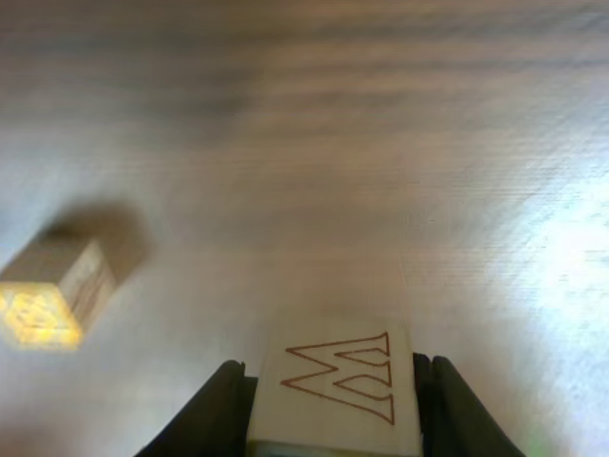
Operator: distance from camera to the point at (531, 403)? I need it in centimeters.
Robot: about 21.0 centimeters
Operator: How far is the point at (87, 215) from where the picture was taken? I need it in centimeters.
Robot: about 17.2 centimeters
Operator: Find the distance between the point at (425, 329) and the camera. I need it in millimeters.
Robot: about 188 millimeters
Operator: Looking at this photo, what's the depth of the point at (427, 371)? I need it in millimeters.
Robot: about 83 millimeters
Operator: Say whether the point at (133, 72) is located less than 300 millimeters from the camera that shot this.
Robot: yes
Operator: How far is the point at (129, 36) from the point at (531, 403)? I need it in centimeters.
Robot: about 23.2 centimeters
